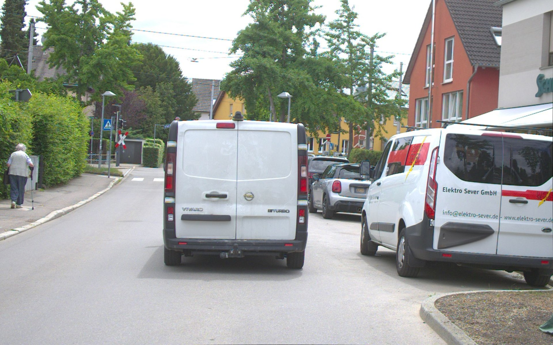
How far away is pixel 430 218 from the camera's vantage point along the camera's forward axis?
1210 cm

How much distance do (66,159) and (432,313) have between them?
1070 inches

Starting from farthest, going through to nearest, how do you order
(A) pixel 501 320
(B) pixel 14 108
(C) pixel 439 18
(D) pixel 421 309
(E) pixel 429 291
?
1. (C) pixel 439 18
2. (B) pixel 14 108
3. (E) pixel 429 291
4. (D) pixel 421 309
5. (A) pixel 501 320

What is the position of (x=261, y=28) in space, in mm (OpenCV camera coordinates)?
(-586, -6478, 45594)

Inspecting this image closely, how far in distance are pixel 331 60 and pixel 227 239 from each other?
4201cm

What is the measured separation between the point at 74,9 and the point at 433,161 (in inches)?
1807

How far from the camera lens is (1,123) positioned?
2264 centimetres

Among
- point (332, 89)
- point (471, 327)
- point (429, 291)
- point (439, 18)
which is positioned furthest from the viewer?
point (332, 89)

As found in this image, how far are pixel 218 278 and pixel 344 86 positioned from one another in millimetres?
44545

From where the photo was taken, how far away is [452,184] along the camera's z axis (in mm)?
11945

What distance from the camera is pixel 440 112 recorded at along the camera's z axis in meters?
47.8

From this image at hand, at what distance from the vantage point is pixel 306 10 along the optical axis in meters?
53.5

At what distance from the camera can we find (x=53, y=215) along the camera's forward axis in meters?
21.8

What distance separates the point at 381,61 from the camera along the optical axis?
61877mm

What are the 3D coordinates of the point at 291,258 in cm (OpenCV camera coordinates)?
(22, 113, 1257)

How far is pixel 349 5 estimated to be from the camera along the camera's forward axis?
63441 millimetres

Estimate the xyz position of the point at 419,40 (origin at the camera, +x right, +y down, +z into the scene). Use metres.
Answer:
(7.36, -6.48, 50.15)

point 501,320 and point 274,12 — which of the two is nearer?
point 501,320

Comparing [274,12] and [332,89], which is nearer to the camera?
[274,12]

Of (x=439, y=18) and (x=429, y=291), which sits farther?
(x=439, y=18)

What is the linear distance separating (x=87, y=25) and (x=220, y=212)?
141 feet

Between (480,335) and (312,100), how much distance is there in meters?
45.3

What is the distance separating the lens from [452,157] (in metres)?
12.0
